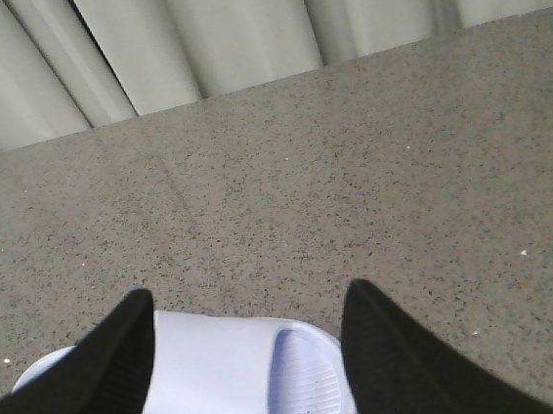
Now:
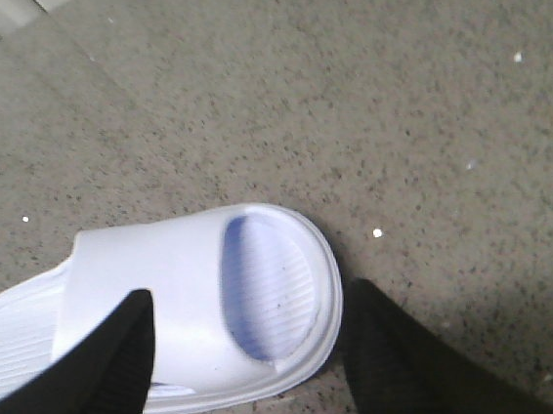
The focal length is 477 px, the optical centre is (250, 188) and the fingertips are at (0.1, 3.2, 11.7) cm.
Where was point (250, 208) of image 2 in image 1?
[297, 324]
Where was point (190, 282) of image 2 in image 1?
[243, 374]
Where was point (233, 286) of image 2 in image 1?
[273, 387]
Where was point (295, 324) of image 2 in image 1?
out of view
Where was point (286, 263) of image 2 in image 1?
[319, 377]
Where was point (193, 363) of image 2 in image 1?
out of view
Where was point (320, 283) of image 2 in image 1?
[347, 400]
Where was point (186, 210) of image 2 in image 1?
[236, 312]
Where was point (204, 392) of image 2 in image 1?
out of view
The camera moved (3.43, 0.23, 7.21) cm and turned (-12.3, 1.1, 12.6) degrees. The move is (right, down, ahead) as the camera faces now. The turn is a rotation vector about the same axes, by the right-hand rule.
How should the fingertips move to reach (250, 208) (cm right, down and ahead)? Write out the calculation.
Same point in image 1: (297, 324)
Lens distortion: small
Corrected for the turn = (297, 324) rotated by (12.3, -1.1, -12.6) degrees = (303, 207)
Parallax in x = 303 - 250 = 53 px
Pixels from centre = 303 - 250 = 53 px
Depth = (focal length * move right - pixels from centre * move ahead) / parallax = (477 * 3.43 - 53 * 7.21) / 53 = (1636.11 - 382.13) / 53 = 1253.98 / 53 = 23.7 cm
Right of the camera = (x - centre x) * depth / focal length = (250 - 250) * 23.7 / 477 = 0.0 cm
Down from the camera = (y - centre y) * depth / focal length = (208 - 188) * 23.7 / 477 = 1.0 cm
From the fingertips = (right, down, depth) - fingertips = (0.0, 1.0, 23.7) - (0.1, 3.2, 11.7) = (-0.1, -2.2, 12.0) cm
Between the fingers? no
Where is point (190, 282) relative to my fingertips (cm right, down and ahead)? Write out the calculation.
Same point in image 1: (243, 374)
Lens distortion: small
Corrected for the turn = (243, 374) rotated by (12.3, -1.1, -12.6) degrees = (262, 263)
Parallax in x = 262 - 190 = 72 px
Pixels from centre = 262 - 250 = 12 px
Depth = (focal length * move right - pixels from centre * move ahead) / parallax = (477 * 3.43 - 12 * 7.21) / 72 = (1636.11 - 86.52) / 72 = 1549.59 / 72 = 21.5 cm
Right of the camera = (x - centre x) * depth / focal length = (190 - 250) * 21.5 / 477 = -2.7 cm
Down from the camera = (y - centre y) * depth / focal length = (282 - 188) * 21.5 / 477 = 4.2 cm
From the fingertips = (right, down, depth) - fingertips = (-2.7, 4.2, 21.5) - (0.1, 3.2, 11.7) = (-2.8, 1.0, 9.8) cm
Between the fingers? no
